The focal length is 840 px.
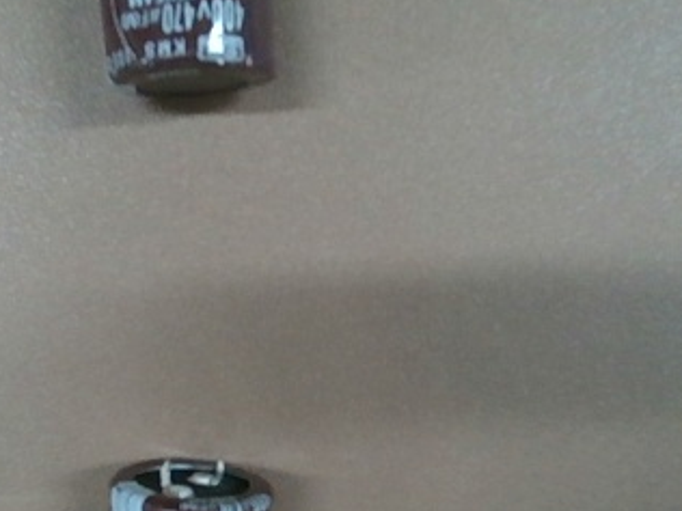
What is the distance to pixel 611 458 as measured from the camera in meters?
0.176

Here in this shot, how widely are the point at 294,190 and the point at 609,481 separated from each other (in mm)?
88

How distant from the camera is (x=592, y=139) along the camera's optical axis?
0.569 ft

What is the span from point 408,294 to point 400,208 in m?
0.017

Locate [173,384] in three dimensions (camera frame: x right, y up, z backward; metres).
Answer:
(-0.034, -0.026, -0.164)

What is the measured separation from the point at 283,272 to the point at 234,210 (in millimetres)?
16

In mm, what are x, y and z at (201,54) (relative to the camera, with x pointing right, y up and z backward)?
(-22, 32, -135)

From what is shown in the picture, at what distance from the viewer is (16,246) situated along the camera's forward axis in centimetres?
15.9

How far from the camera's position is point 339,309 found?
16.8cm

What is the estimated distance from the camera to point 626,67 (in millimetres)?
174

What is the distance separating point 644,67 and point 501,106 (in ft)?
0.094

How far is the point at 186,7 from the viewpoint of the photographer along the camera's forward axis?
13.5cm

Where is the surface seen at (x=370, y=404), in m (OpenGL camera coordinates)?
(0.006, -0.030, -0.169)

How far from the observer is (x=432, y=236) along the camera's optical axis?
17.0cm

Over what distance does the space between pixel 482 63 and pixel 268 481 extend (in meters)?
0.093

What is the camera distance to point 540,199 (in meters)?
0.172

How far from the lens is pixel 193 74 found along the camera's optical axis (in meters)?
0.139

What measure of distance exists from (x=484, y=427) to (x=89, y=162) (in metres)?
0.095
